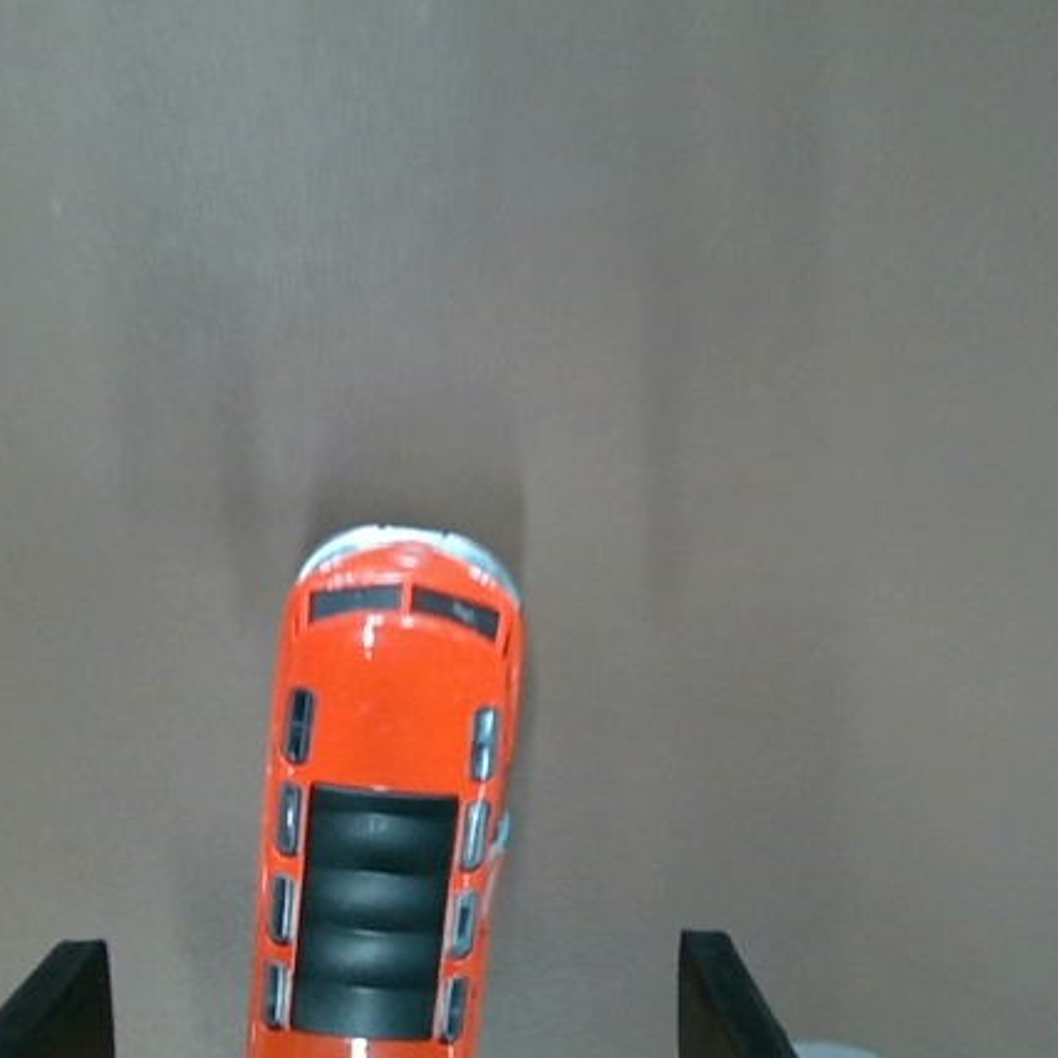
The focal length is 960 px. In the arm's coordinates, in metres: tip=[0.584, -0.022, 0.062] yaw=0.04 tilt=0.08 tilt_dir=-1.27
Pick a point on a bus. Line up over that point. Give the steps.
Bus: pixel (385, 856)
Spot straight below the gripper: (402, 930)
Offset right in the picture ≈ -0.003 m
Offset up in the picture ≈ 0.014 m
Picture right, in the arm's axes = (cos(yaw), sin(yaw)) = (cos(0.04), sin(0.04)) = (0.999, 0.040)
Picture up, in the arm's axes = (-sin(yaw), cos(yaw)) = (-0.040, 0.999)
Move = offset right · picture right + offset up · picture up = -0.003 · (0.999, 0.040) + 0.014 · (-0.040, 0.999) = (-0.004, 0.014) m
New position = tip + move = (0.584, -0.022) + (-0.004, 0.014) = (0.580, -0.008) m
Length of the move = √((-0.004)² + 0.014²) = 0.015 m
Already lined up (within 0.02 m)? 0.015 < 0.02, so yes
